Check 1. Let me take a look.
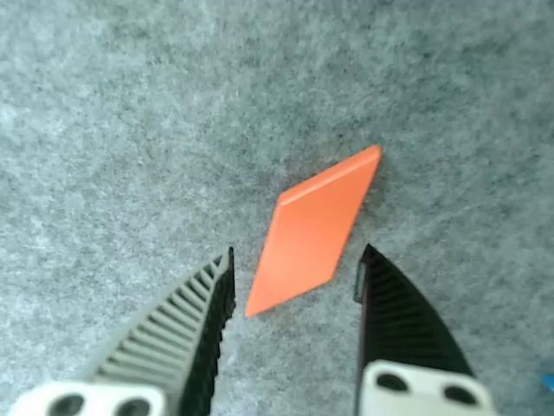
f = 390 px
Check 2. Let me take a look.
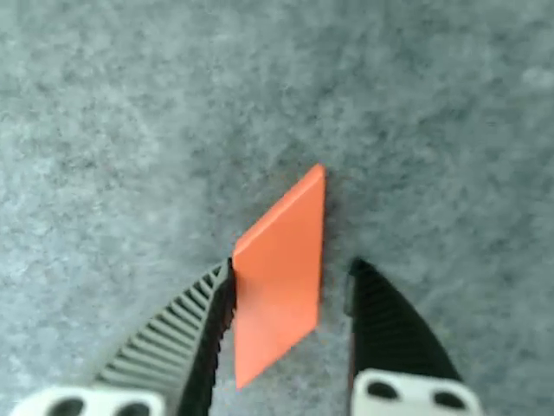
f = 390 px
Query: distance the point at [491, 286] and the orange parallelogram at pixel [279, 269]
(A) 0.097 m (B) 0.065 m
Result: B
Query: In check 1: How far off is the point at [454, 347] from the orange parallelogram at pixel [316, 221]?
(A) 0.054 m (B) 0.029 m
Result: A
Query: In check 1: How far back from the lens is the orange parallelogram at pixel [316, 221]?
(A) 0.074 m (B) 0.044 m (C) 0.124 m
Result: C
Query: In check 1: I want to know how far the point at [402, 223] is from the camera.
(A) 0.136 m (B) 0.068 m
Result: A
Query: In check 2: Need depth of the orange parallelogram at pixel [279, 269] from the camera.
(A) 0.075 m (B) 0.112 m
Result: B
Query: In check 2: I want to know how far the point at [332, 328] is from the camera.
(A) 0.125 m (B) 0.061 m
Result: A
